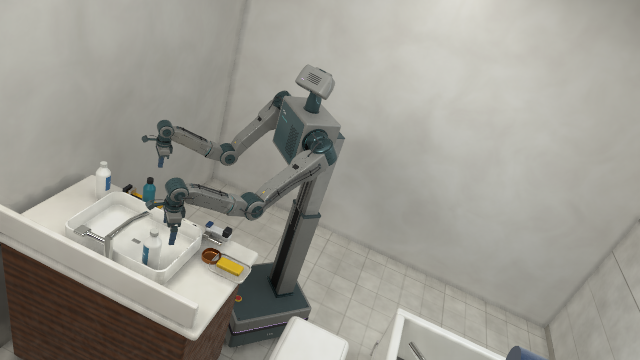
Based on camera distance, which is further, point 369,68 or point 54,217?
point 369,68

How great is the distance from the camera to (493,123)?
121.02 inches

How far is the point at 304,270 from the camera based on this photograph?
340.6 centimetres

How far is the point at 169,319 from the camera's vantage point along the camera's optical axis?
1713mm

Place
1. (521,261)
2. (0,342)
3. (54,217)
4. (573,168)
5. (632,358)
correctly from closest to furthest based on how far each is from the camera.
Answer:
(54,217), (0,342), (632,358), (573,168), (521,261)

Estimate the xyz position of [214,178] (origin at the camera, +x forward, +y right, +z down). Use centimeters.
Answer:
(407.0, -98.6, -1.4)

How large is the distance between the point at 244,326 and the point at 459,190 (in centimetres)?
189.3

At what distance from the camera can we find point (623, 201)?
3.027 metres

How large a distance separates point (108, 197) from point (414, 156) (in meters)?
2.180

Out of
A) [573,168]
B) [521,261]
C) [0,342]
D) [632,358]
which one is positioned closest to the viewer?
[0,342]

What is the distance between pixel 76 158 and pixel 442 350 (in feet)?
7.559

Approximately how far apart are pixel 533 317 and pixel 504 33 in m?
2.336

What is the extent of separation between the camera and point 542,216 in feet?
10.670

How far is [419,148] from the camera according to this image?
3323mm

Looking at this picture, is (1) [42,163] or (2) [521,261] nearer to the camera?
(1) [42,163]

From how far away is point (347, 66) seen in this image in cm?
322.4

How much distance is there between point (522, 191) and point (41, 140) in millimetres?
3034

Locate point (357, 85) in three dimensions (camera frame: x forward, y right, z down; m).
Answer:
(3.262, 0.281, -0.708)

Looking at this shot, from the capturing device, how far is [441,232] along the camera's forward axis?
3574 mm

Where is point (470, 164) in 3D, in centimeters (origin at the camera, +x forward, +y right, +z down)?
(325.3, 112.4, -11.6)

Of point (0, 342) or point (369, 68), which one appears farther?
point (369, 68)

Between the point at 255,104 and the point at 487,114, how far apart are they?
1.801 m

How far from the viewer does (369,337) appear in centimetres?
304.3
